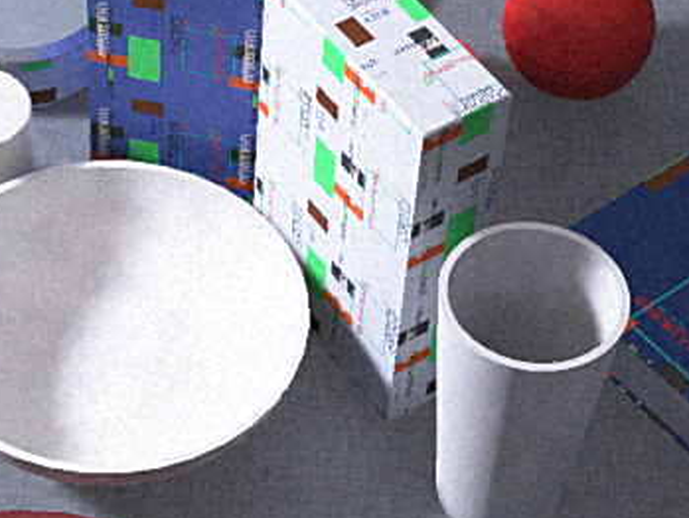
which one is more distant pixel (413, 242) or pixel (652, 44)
pixel (652, 44)

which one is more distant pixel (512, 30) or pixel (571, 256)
pixel (512, 30)

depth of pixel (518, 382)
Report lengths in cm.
83.4 cm

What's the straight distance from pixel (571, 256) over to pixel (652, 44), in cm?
20.4 cm

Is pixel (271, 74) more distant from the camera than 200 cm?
no

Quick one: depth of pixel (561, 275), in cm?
87.9 cm

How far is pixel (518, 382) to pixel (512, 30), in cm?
24.8 cm

